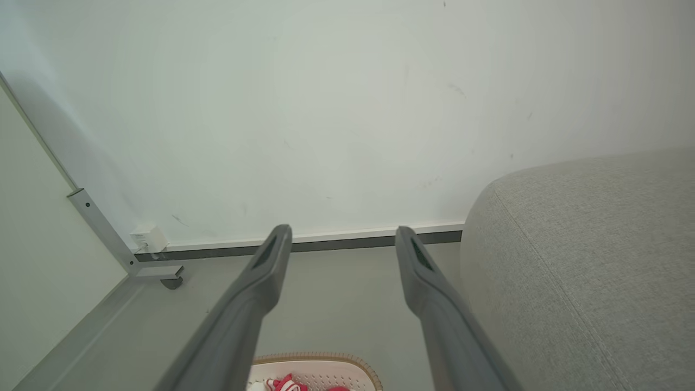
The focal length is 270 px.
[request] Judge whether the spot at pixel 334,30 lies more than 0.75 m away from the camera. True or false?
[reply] False
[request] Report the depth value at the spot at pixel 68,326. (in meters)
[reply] 0.671
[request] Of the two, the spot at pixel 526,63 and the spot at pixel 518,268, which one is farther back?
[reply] spot at pixel 526,63
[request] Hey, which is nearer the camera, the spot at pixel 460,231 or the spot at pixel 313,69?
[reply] spot at pixel 313,69
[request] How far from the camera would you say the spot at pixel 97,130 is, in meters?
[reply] 0.762
